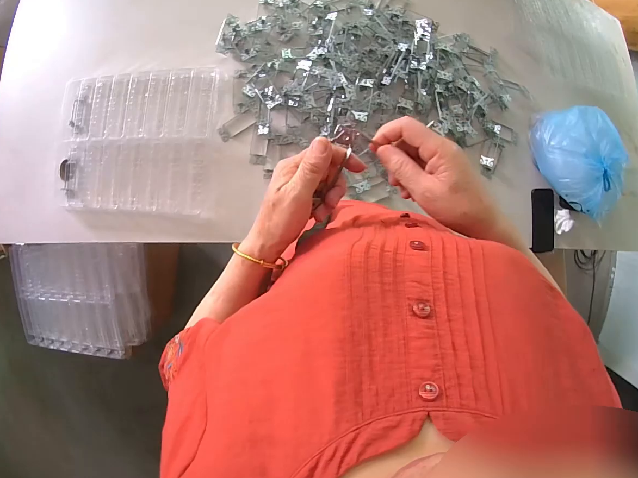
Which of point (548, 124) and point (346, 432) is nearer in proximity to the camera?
point (346, 432)

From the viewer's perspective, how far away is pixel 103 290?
74.4cm

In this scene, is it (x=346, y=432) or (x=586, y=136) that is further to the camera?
(x=586, y=136)

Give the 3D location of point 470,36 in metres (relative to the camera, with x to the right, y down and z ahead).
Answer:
(0.390, -0.505, 0.657)

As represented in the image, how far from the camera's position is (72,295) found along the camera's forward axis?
2.452 feet

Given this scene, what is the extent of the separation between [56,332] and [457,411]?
1.09 meters

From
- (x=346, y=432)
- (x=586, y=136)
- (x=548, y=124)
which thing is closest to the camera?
(x=346, y=432)

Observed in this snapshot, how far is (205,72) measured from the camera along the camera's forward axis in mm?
636

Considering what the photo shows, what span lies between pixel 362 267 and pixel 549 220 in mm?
790

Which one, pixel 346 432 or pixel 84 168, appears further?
pixel 84 168

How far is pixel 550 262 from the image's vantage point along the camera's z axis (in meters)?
1.07

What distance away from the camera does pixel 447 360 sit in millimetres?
192

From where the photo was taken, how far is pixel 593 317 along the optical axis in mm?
1563

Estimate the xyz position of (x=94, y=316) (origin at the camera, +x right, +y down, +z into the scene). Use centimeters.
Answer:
(-61.8, 21.3, 75.4)

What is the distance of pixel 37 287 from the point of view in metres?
0.74

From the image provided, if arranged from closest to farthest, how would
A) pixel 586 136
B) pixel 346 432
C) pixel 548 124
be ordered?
1. pixel 346 432
2. pixel 586 136
3. pixel 548 124

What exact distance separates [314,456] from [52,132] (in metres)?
0.92

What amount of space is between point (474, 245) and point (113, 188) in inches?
29.08

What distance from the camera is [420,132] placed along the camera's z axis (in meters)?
0.30

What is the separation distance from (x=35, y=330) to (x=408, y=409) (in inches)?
44.42

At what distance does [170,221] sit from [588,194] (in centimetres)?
99.8

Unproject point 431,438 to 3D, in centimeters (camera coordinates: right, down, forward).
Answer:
(6.9, 11.4, 16.2)

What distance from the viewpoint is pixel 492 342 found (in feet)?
0.64
